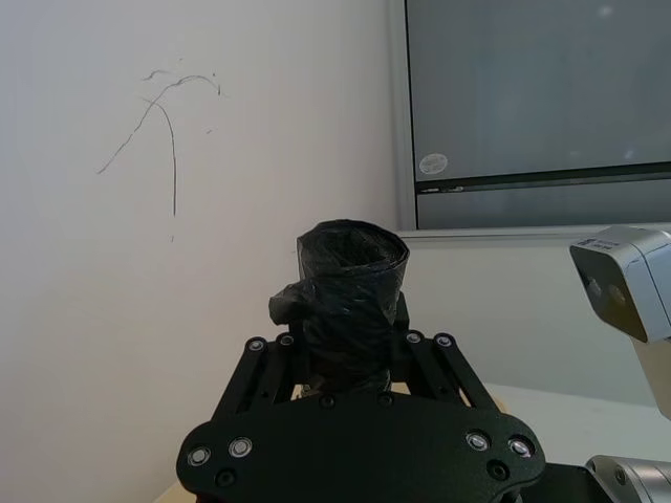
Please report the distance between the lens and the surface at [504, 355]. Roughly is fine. Depth: 686 millimetres.
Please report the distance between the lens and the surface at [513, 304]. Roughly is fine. Depth: 667 millimetres.
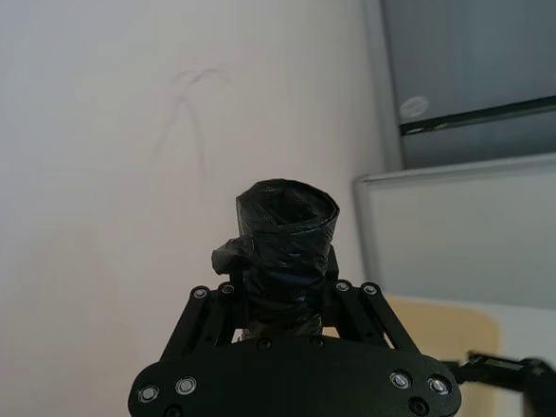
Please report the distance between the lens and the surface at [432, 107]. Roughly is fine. Depth: 890 millimetres.
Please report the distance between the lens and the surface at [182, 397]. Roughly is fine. Depth: 107 millimetres.
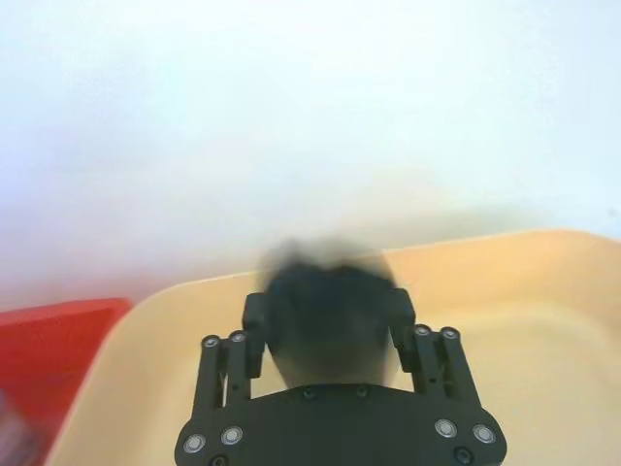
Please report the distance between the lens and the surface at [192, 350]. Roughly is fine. Depth: 307 millimetres.
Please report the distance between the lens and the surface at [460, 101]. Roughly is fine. Depth: 263 millimetres.
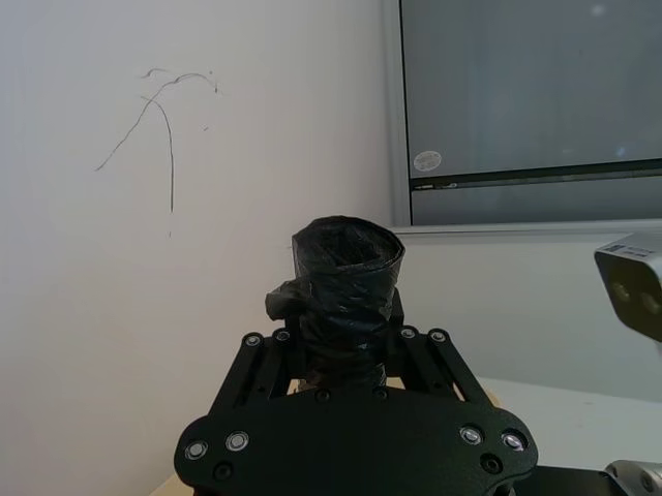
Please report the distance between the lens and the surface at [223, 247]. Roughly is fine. Depth: 429 millimetres.
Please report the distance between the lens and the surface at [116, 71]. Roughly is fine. Depth: 303 millimetres.
